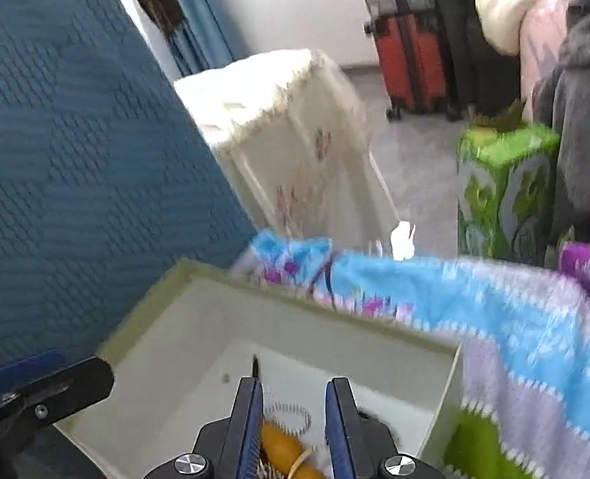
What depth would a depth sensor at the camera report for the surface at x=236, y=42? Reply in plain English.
Looks like 2.153 m.

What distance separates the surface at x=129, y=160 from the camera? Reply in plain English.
Its depth is about 0.326 m.

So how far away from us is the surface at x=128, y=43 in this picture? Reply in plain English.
0.311 m from the camera.

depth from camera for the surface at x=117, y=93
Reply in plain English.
Roughly 0.310 m from the viewpoint.

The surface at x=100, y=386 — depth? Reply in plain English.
Maybe 0.139 m.

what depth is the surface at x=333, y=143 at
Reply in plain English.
Somewhere near 0.681 m.

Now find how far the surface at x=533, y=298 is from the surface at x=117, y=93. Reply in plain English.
Straight line: 0.409 m.

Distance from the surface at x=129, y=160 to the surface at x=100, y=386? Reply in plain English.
Around 0.239 m.

